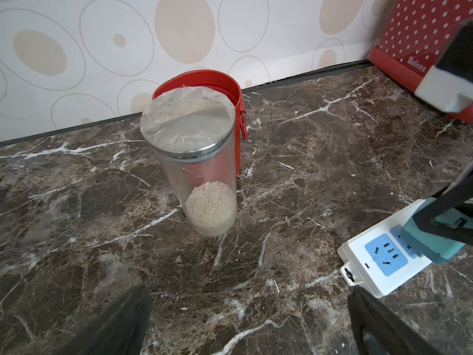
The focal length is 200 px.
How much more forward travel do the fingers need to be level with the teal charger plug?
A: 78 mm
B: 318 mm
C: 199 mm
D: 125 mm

A

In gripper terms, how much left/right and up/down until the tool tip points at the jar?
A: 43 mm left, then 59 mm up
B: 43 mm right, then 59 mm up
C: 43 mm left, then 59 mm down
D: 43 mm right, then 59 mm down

A

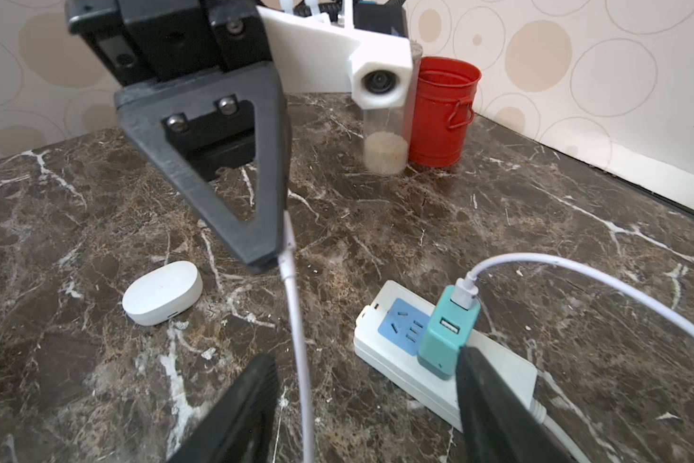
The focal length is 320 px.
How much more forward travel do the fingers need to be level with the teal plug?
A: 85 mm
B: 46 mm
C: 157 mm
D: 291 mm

A

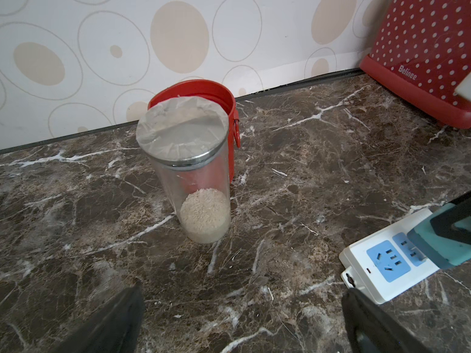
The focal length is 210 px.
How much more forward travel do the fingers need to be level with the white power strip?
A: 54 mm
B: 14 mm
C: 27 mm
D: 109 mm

D

